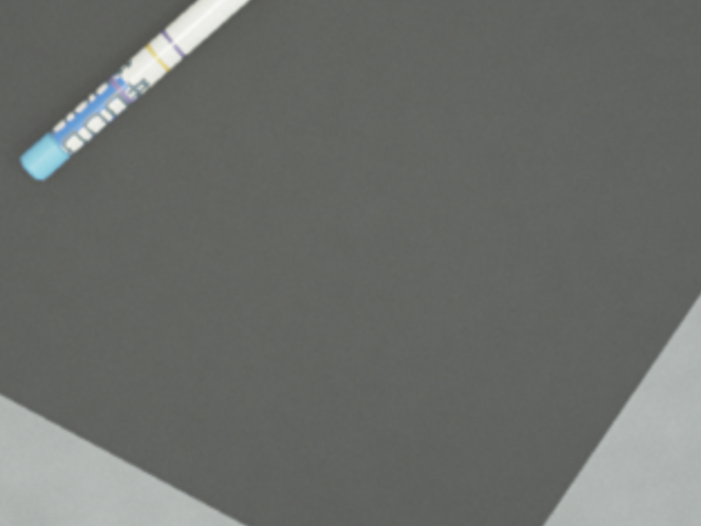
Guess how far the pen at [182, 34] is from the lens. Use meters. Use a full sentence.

From the lens, the pen at [182, 34] is about 0.310 m away.

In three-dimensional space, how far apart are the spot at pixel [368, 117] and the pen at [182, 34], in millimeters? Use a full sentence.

The pen at [182, 34] lies at a distance from the spot at pixel [368, 117] of about 60 mm.

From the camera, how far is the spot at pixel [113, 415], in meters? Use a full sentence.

Measured from the camera, the spot at pixel [113, 415] is 0.336 m away.

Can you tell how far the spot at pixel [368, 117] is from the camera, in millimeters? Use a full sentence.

Looking through the camera, the spot at pixel [368, 117] is about 327 mm away.

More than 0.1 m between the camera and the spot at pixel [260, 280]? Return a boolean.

True

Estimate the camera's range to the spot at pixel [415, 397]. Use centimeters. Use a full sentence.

Relative to the camera, the spot at pixel [415, 397] sits at a depth of 34.3 cm.

